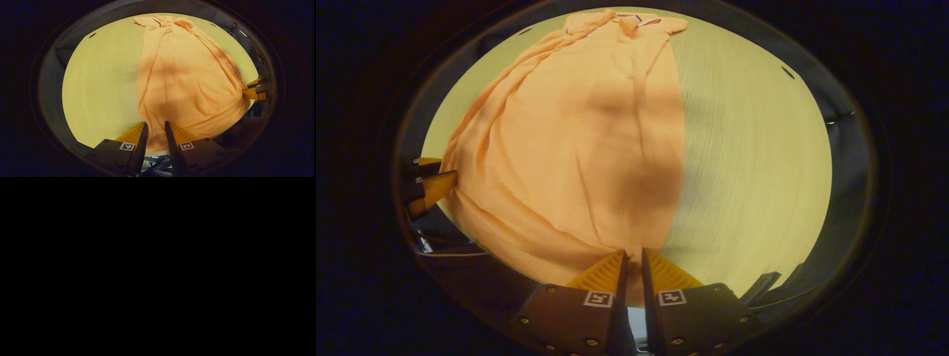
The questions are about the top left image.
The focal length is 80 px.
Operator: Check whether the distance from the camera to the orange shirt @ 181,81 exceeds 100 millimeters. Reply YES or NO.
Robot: YES
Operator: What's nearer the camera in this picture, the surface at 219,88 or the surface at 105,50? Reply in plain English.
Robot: The surface at 219,88 is the nearer one.
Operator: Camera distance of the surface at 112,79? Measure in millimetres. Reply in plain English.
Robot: I'd estimate 167 millimeters.
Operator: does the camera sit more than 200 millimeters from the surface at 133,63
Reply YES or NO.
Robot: NO
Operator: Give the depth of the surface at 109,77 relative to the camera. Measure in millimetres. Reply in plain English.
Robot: The depth is 168 millimeters.
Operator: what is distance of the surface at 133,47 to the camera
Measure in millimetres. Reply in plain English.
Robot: I'd say 185 millimeters.
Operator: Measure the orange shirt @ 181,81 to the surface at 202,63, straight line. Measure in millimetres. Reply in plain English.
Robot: Roughly 86 millimeters in a straight line.
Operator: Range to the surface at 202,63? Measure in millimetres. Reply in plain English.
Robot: I'd estimate 167 millimeters.
